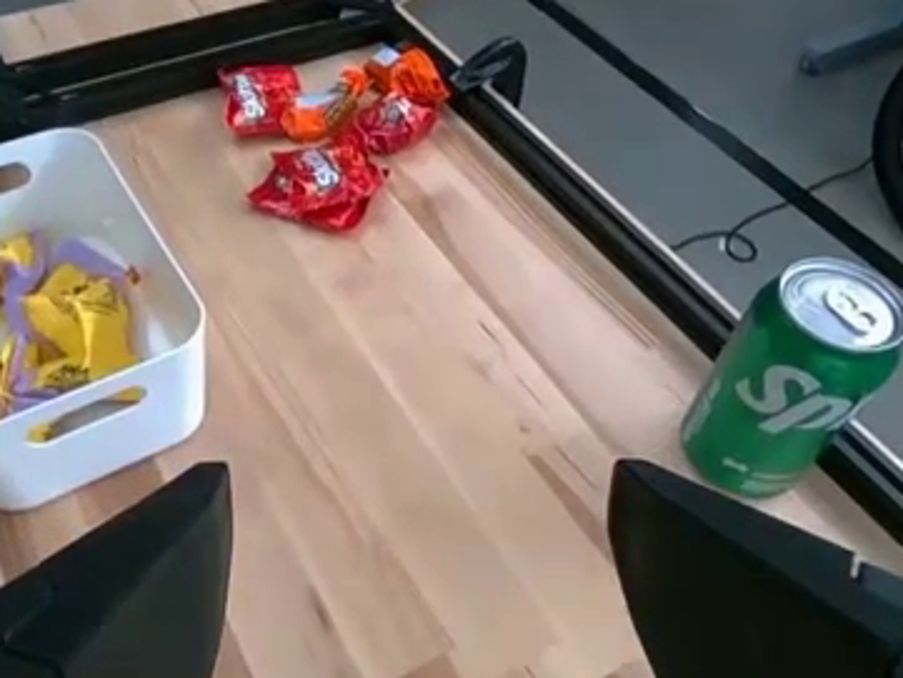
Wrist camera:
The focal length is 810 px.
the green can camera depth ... 34.5 centimetres.
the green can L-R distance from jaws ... Right: 18.3 centimetres.
